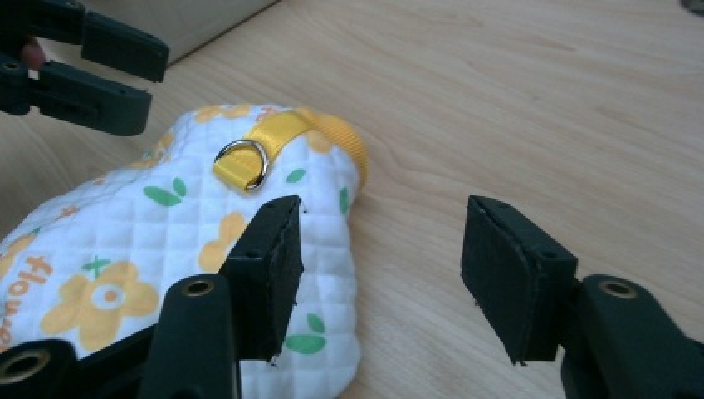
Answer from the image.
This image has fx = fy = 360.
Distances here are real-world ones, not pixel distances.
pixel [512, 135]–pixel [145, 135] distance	25 centimetres
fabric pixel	[166, 241]
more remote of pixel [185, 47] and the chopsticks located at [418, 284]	can't see any chopsticks
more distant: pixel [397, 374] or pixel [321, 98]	pixel [321, 98]
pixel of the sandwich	not in view
